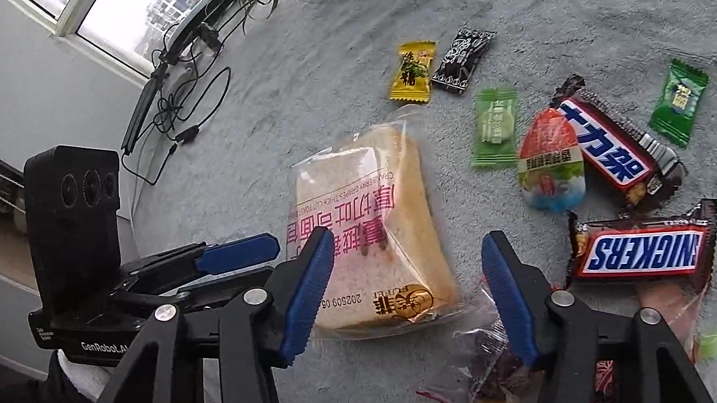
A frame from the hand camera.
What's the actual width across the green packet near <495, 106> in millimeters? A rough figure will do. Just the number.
22
